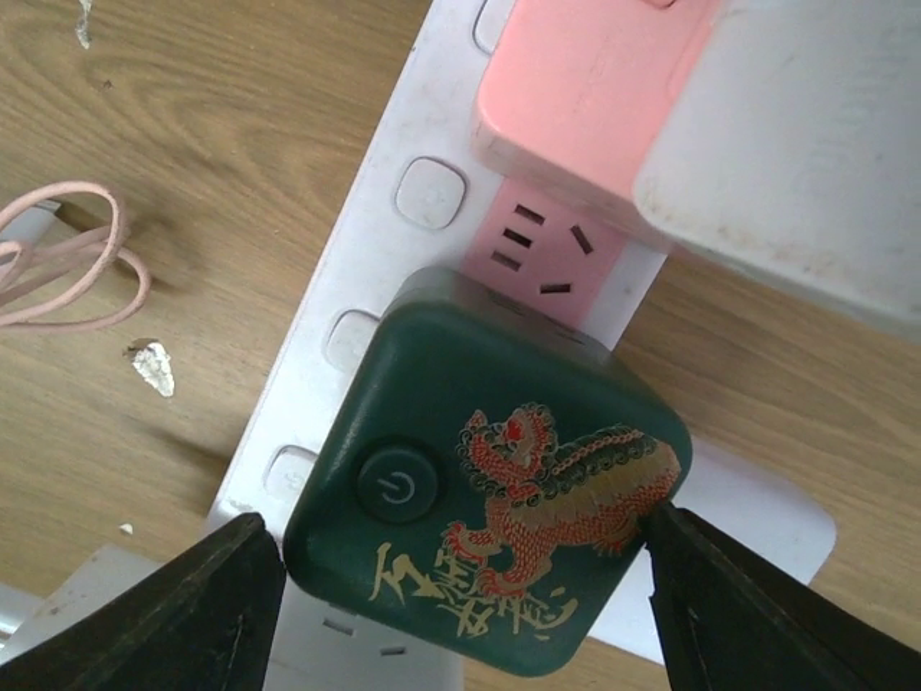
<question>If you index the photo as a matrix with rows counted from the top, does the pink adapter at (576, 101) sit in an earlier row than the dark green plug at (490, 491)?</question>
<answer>yes</answer>
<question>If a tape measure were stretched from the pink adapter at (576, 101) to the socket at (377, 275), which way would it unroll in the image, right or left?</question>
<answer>left</answer>
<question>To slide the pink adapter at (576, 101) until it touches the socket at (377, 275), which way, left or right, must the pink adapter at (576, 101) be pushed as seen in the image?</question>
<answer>left</answer>
